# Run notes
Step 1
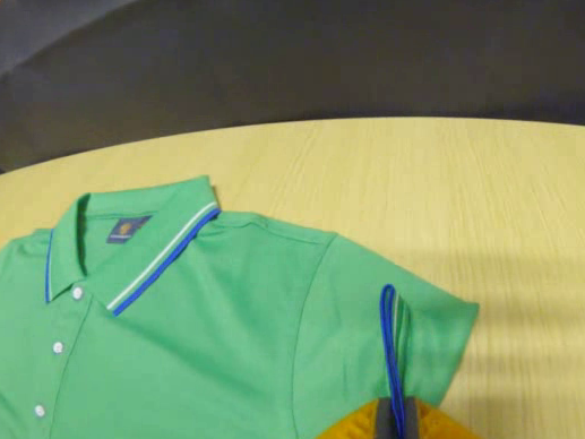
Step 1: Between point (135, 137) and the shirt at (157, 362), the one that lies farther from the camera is point (135, 137).
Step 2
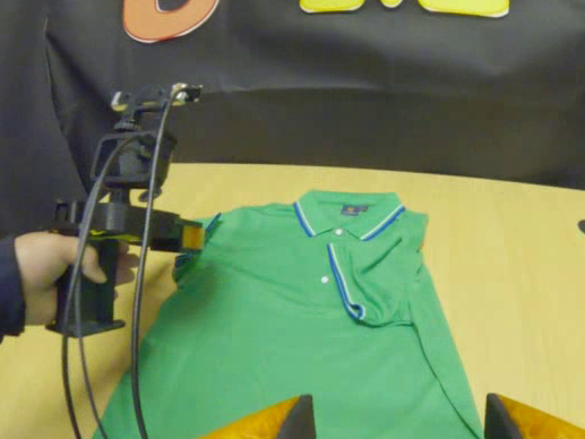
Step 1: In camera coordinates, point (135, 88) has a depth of 349 mm.
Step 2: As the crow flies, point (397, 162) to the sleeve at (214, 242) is 384 mm.
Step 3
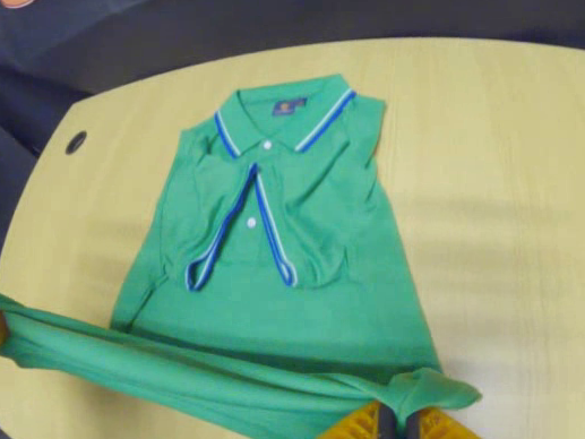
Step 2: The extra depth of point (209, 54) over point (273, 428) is 532 mm.
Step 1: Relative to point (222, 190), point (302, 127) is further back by 54 mm.
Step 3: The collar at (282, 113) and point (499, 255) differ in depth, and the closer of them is point (499, 255).
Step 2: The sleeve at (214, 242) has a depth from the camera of 564 mm.
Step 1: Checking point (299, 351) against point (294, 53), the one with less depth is point (299, 351).
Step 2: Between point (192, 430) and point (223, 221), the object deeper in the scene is point (223, 221).
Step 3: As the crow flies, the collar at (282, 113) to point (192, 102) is 173 mm.
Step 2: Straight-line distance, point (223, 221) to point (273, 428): 519 mm.
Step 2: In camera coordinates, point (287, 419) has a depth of 117 mm.
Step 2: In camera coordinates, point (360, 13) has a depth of 517 mm.
